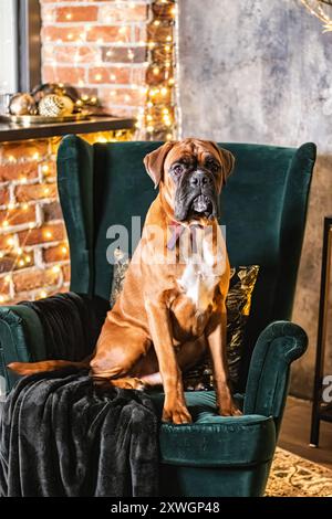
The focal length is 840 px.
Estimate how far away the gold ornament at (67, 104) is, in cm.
366.8
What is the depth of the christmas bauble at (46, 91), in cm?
371.1
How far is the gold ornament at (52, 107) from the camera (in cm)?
358.6
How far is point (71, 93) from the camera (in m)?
3.922
